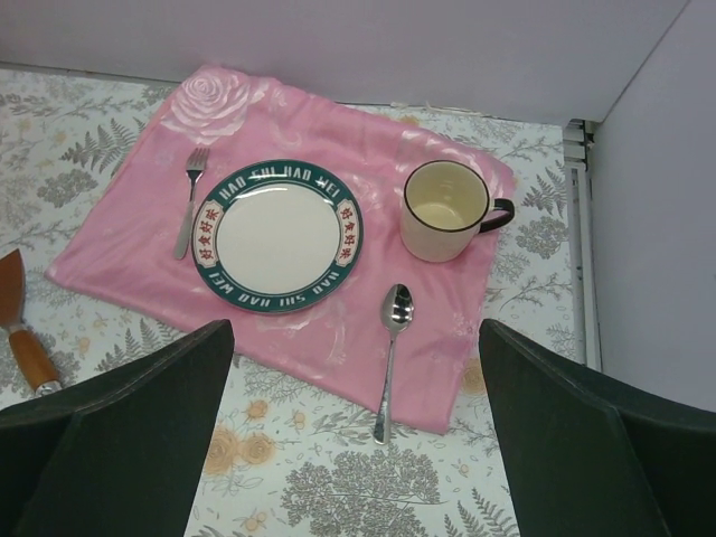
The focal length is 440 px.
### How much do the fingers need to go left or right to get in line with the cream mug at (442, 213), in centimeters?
Estimate: 10.0 centimeters right.

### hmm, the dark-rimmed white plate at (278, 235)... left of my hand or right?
Left.

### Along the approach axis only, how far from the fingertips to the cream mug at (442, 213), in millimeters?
Something like 311 millimeters.

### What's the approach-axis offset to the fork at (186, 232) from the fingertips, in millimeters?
Still 298 millimeters.

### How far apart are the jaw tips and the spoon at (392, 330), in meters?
0.339 meters from the fingertips.

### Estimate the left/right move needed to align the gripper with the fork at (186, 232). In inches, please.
Around 8.2 inches left.

